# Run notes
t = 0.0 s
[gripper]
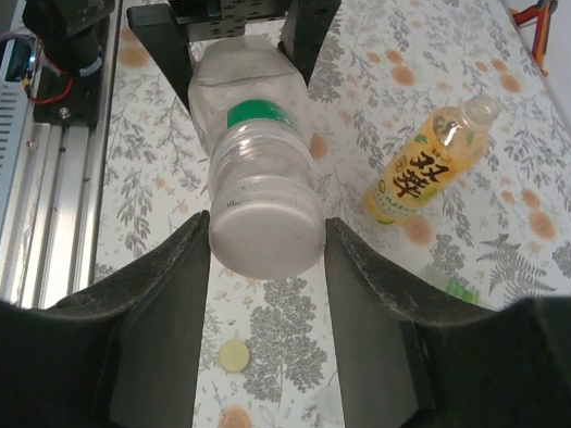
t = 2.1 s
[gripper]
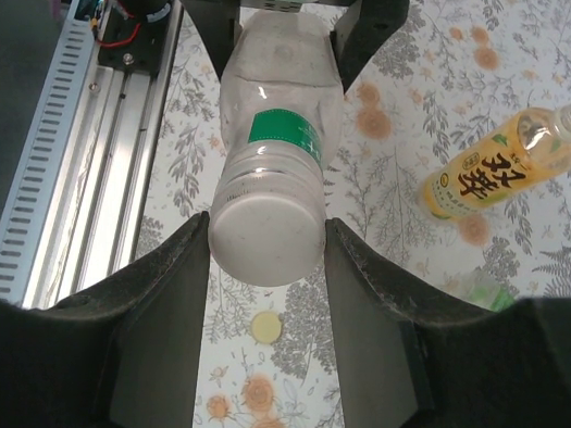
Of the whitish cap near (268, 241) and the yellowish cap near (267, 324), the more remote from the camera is the yellowish cap.
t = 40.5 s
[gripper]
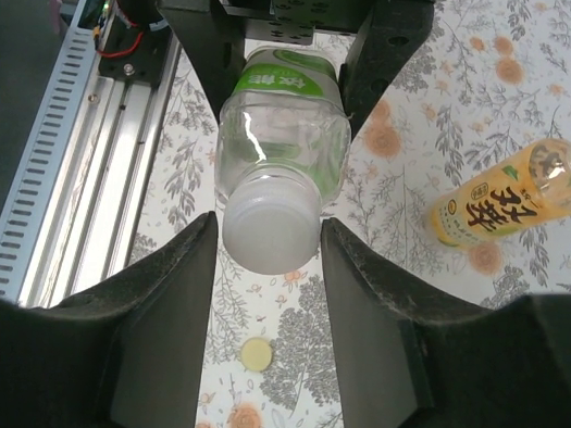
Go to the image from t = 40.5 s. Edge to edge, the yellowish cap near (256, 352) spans 0.03 meters.
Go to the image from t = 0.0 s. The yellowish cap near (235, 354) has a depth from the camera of 0.42 meters.
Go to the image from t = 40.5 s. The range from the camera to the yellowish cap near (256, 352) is 0.41 meters.
